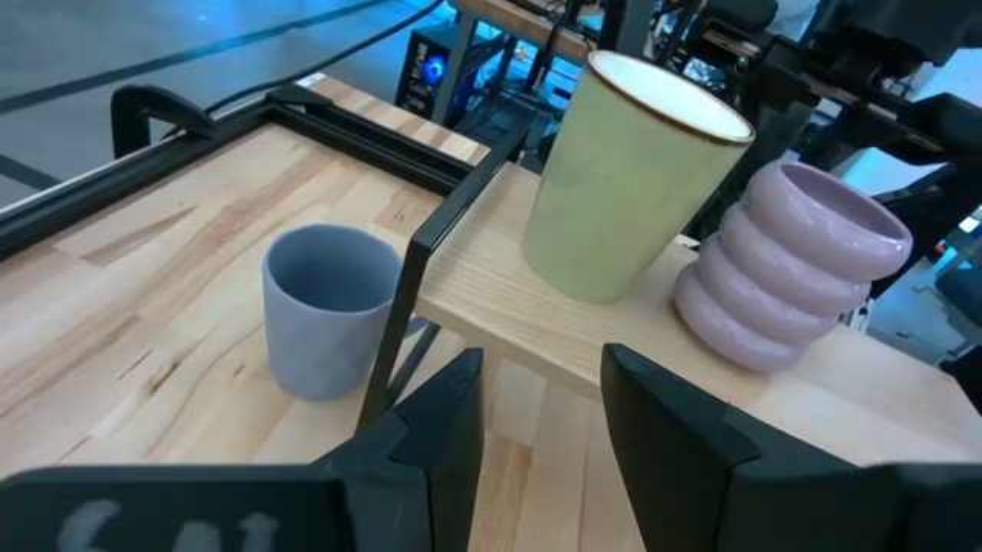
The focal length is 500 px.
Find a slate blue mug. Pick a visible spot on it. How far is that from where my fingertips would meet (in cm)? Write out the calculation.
Where the fingertips would meet: at (542, 368), depth ~ 11.0 cm
Slate blue mug: at (332, 267), depth ~ 35.7 cm
Ahead = object depth - fingertip depth = 35.7 - 11.0 = 24.7 cm
Right of the fingertips ~ -12.8 cm
Down from the fingertips ~ -2.9 cm
Straight-line distance = sqrt(ahead**2 + right**2 + down**2) = sqrt(24.7**2 + (-12.8)**2 + (-2.9)**2) = 28.0 cm
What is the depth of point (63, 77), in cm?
189.9
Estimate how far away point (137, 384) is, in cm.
31.4
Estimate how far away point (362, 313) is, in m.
0.293
